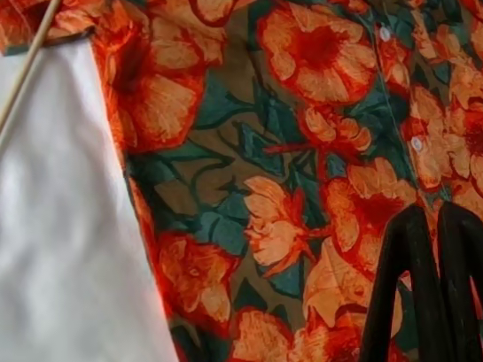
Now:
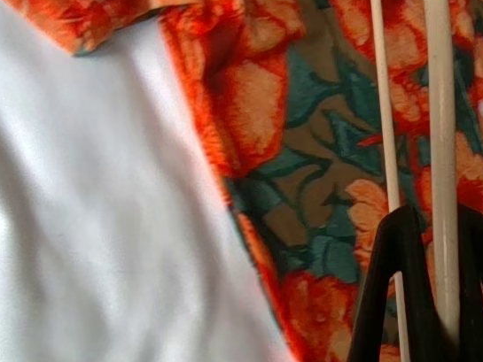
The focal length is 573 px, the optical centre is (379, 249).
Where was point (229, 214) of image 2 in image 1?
[124, 179]
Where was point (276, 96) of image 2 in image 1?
[189, 105]
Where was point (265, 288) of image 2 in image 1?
[143, 237]
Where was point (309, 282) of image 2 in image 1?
[188, 243]
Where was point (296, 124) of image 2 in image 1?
[205, 127]
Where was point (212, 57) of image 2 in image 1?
[123, 68]
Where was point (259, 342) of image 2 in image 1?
[130, 277]
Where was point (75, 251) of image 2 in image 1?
out of view
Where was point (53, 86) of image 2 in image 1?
[4, 77]
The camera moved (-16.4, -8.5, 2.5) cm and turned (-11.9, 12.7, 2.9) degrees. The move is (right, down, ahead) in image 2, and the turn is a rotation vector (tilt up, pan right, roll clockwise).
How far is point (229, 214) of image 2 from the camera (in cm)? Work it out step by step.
In image 1: (124, 179)
Lens distortion: small
Corrected for the turn = (124, 179) rotated by (11.9, -12.7, -2.9) degrees = (-75, 53)
Disparity in x = -75 - 229 = -304 px
Pixels from centre = -75 - 379 = -454 px
Depth = (focal length * move right - pixels from centre * move ahead) / disparity = (573 * (-16.4) - (-454) * 2.5) / (-304) = (-9397.2 - (-1135)) / (-304) = -8262.2 / (-304) = 27.2 cm
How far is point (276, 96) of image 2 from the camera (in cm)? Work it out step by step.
In image 1: (189, 105)
Lens distortion: small
Corrected for the turn = (189, 105) rotated by (11.9, -12.7, -2.9) degrees = (-3, -41)
Disparity in x = -3 - 276 = -279 px
Pixels from centre = -3 - 379 = -382 px
Depth = (focal length * move right - pixels from centre * move ahead) / disparity = (573 * (-16.4) - (-382) * 2.5) / (-279) = (-9397.2 - (-955)) / (-279) = -8442.2 / (-279) = 30.3 cm
